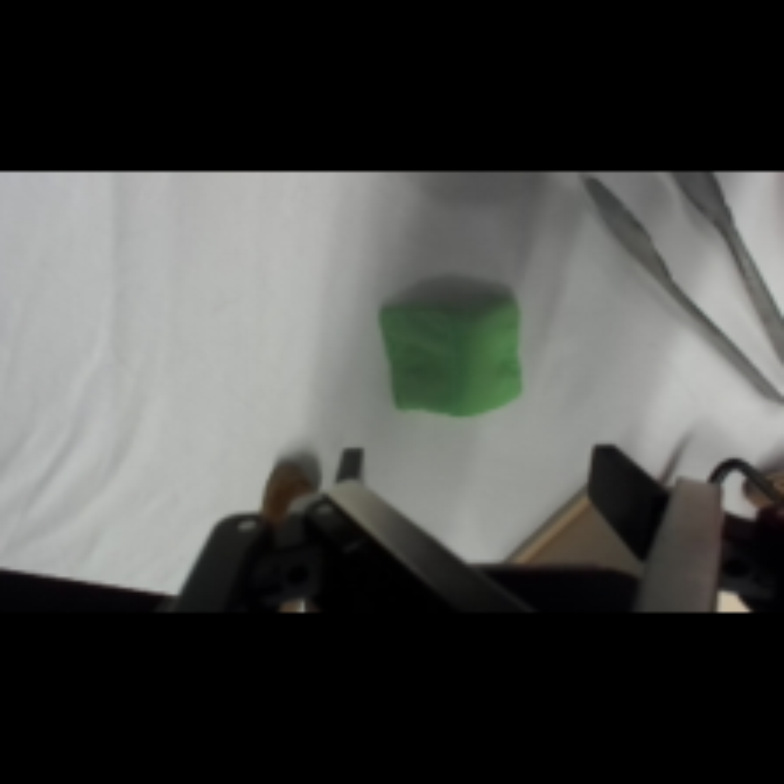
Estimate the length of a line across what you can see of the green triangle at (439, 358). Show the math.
True size ≈ 9.0 cm
Endpoints: (390, 362), (515, 352)
Size in pixels = sqrt((515 - 390)^2 + (362 - 352)^2) = 125 px
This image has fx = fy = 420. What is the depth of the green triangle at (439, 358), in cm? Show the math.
Distance from the camera = focal length * true size / size in pixels = 420 * 9.0 / 125 = 30.2 cm
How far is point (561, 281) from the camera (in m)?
0.304
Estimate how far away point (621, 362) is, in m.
0.319
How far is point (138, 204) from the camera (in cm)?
29.6
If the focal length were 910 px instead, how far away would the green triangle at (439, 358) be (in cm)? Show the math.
Distance from the camera = focal length * true size / size in pixels = 910 * 9.0 / 125 = 65.5 cm
